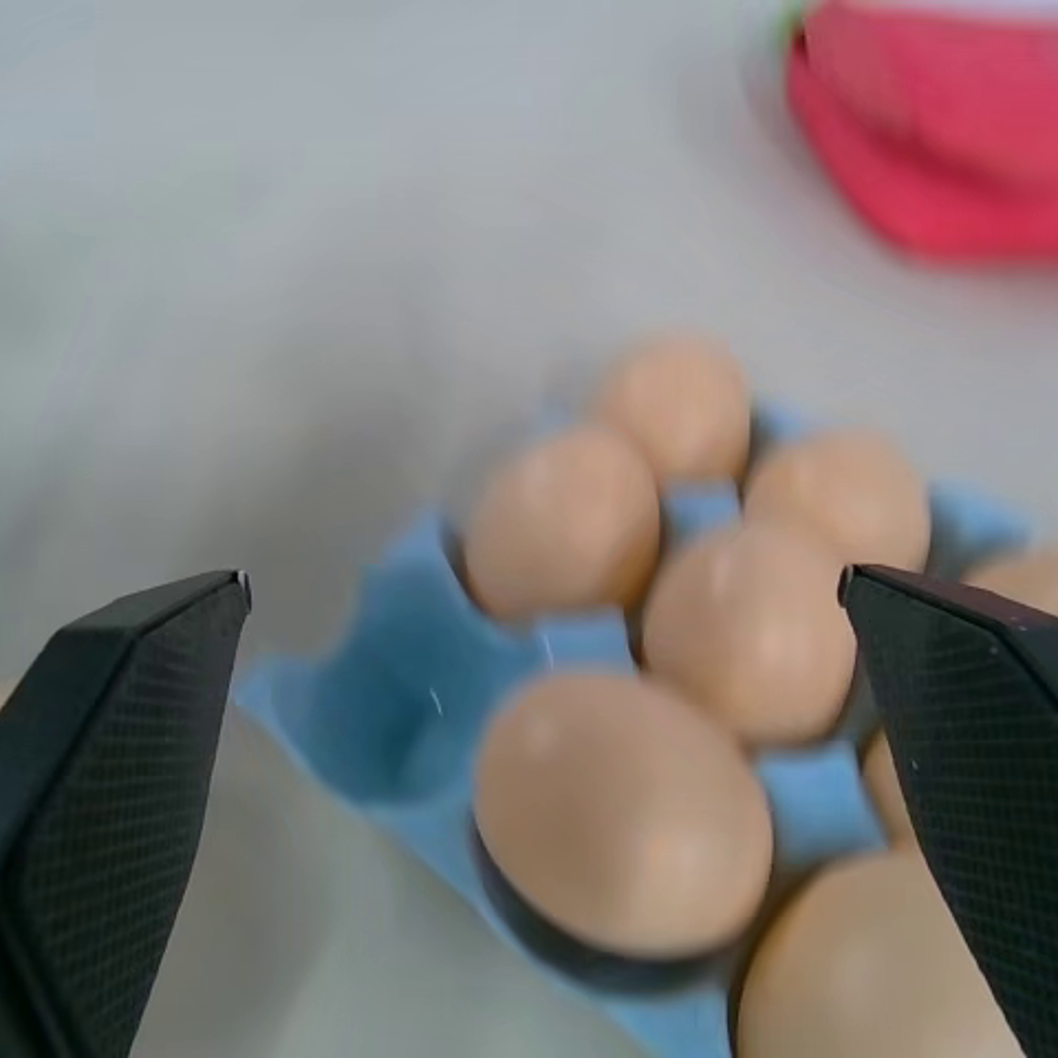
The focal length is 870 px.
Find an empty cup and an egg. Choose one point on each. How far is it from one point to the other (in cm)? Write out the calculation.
Empty cup: at (391, 726), depth ≈ 17.2 cm
Egg: at (616, 816), depth ≈ 12.7 cm
Offset in the image plane ≈ 3.9 cm
Depth offset = 17.2 - 12.7 = 4.5 cm
Straight-line distance = √(offset in the image plane² + depth offset²) = √(3.9² + 4.5²) = 6.0 cm
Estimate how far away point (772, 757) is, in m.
0.159
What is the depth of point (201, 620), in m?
0.089
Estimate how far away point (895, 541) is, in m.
0.180
